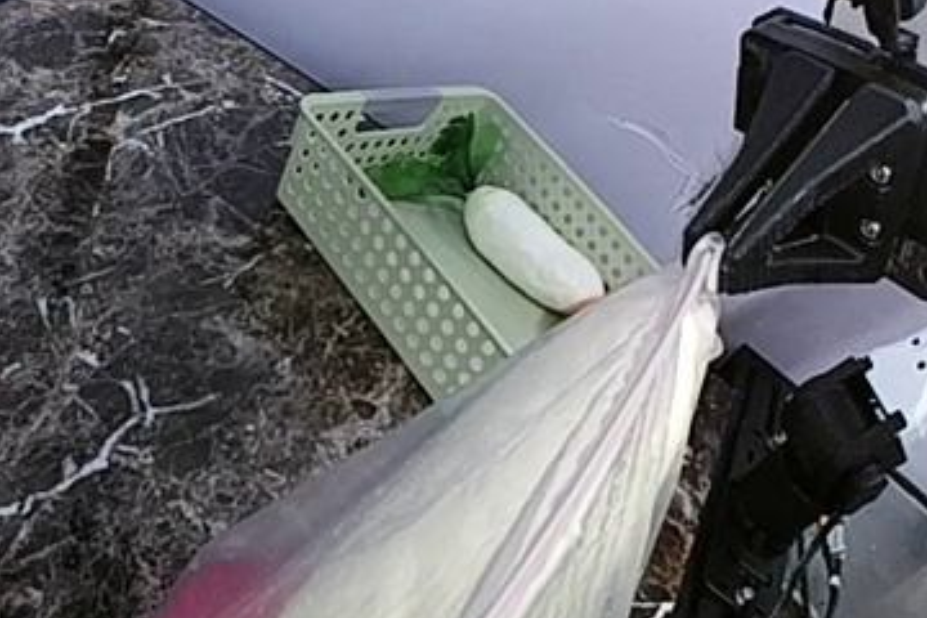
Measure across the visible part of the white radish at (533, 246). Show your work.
True size ≈ 5.4 cm
Endpoints: (504, 278), (552, 227)
Size in pixels = √((552 − 504)² + (278 − 227)²) = 70 px
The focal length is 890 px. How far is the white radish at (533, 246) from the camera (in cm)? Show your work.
Distance from the camera = focal length × true size / size in pixels = 890 × 5.4 / 70 = 68.7 cm
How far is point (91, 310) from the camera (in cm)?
51.1
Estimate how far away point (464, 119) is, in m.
0.702
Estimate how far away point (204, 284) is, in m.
0.560
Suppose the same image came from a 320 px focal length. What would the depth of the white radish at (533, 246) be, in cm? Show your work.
Distance from the camera = focal length × true size / size in pixels = 320 × 5.4 / 70 = 24.7 cm
